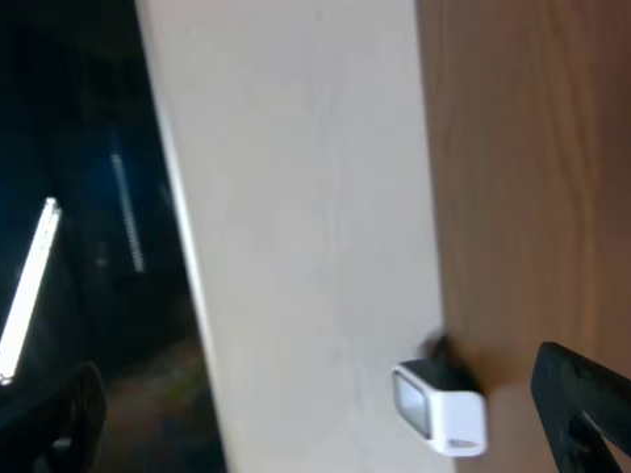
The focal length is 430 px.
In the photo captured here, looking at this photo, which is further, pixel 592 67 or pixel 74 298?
pixel 74 298

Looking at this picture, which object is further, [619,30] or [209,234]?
[209,234]

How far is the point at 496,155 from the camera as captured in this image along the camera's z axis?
0.38 metres

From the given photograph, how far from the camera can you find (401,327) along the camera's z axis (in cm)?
63.7

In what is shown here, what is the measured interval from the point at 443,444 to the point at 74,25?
0.78m

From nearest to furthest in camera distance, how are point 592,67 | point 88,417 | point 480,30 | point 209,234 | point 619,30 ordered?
point 88,417 → point 619,30 → point 592,67 → point 480,30 → point 209,234

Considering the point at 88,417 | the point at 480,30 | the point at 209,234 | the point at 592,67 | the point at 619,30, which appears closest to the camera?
the point at 88,417

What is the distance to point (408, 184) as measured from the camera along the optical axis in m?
0.60

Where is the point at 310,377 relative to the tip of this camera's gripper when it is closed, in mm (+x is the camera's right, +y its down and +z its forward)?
(-5, 181, 556)

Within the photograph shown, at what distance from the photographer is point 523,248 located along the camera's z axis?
35.6cm

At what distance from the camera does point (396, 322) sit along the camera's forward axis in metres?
0.64

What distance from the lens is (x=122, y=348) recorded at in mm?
732

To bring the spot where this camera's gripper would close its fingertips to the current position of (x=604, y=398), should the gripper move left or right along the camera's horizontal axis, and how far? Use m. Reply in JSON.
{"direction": "right", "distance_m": 0.049}

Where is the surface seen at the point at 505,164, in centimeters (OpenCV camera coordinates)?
(16.3, -6.1, 36.7)

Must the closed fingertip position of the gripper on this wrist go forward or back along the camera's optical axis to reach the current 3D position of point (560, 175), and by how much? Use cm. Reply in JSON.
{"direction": "forward", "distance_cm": 19.7}

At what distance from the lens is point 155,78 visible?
571 mm

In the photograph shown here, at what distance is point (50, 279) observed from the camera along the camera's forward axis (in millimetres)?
708

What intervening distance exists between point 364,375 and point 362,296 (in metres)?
0.13

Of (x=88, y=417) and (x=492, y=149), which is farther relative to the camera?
(x=492, y=149)

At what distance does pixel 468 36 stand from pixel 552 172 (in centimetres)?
17.9

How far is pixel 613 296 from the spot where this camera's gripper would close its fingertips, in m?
0.24

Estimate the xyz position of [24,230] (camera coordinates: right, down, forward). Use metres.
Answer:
(-0.483, -0.010, 0.692)

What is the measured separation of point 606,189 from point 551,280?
0.310ft

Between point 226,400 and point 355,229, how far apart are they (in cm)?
33.2

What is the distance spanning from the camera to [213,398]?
2.290 feet

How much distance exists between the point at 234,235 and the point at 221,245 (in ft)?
0.08

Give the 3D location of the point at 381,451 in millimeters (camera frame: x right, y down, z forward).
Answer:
(105, 341, 678)
